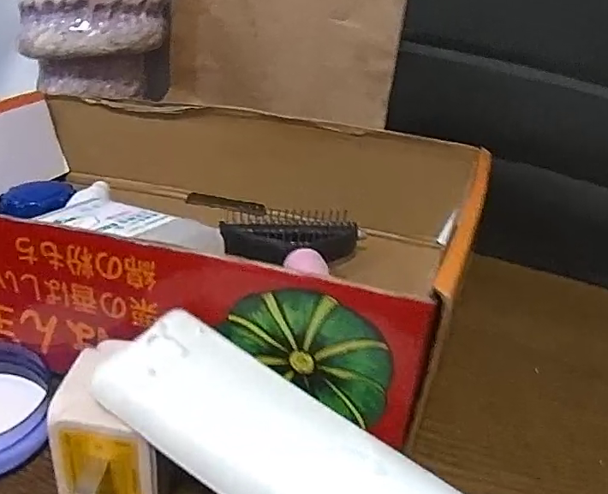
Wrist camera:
- Give me the depth of point (x=561, y=125). In inches, please. No need to be exact.
- It's 14 inches away.
- Which is nearer in depth, point (x=73, y=474) or point (x=366, y=219)?
- Point (x=73, y=474), by the look of it.
- From the camera's point of view, is point (x=270, y=330) or point (x=384, y=29) farther away?
- That would be point (x=384, y=29).
- How far from point (x=73, y=474) is point (x=384, y=29) in inches? No need to be exact.
- Just about 14 inches.
- the depth at point (x=395, y=330) in inches? No need to be exact.
- Somewhere near 7 inches.
- How far back from the lens is point (x=418, y=351) in inches? No need to be exact.
- 7 inches or so.
- How far is it from point (x=418, y=351) over to point (x=561, y=125) in inches? No need to be exact.
- Estimated: 10 inches.
